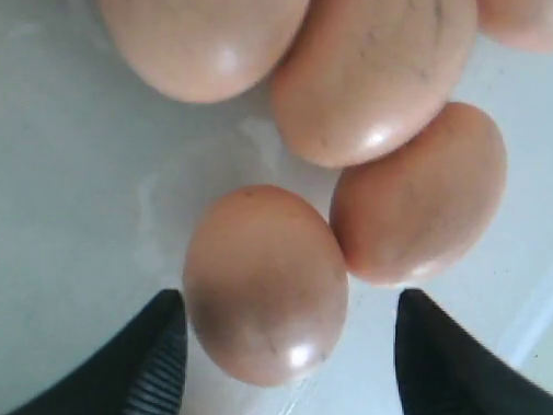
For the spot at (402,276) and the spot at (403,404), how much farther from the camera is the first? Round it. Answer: 3cm
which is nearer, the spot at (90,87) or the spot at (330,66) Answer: the spot at (330,66)
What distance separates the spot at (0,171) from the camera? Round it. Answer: 14cm
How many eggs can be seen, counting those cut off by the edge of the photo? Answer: There are five eggs in view.
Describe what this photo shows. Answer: Several smooth brown eggs lie on a pale, slightly shiny surface. Two dark gripper fingers reach in from the bottom, on either side of the egg nearest to them. The picture is a little blurry.
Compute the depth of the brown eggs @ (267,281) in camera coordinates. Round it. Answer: 12cm
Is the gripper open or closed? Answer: It is open.
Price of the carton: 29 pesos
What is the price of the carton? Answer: 29 pesos
